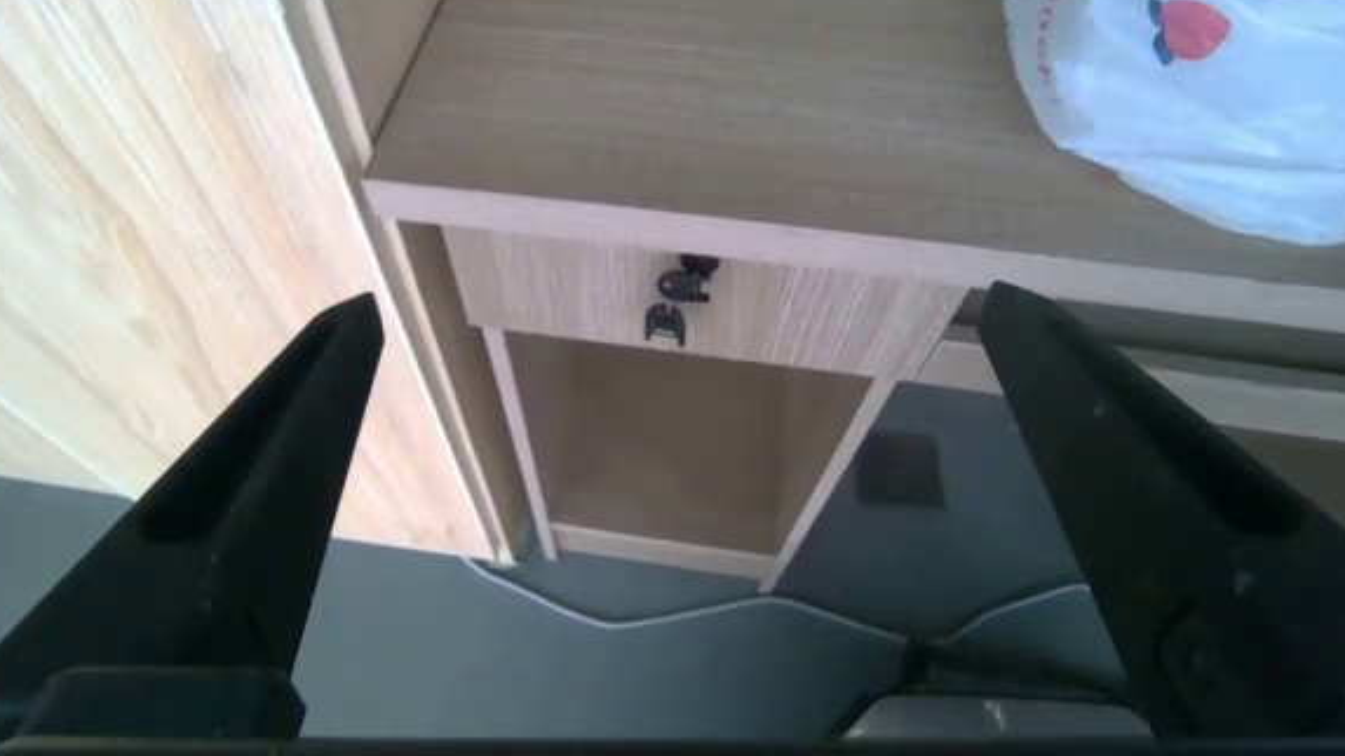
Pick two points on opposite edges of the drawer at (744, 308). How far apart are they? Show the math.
Physical size: about 26.9 cm
Edge pixels: (455, 271), (939, 334)
Size in pixels = sqrt((939 - 455)^2 + (334 - 271)^2) = 488 px
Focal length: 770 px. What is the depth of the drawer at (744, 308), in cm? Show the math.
Distance = focal length * physical size / size in pixels = 770 * 26.9 / 488 = 42.4 cm
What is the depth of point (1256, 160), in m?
0.304
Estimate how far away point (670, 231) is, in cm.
35.8
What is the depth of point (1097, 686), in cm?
84.7
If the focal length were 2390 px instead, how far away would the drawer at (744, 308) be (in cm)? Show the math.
Distance = focal length * physical size / size in pixels = 2390 * 26.9 / 488 = 131.7 cm
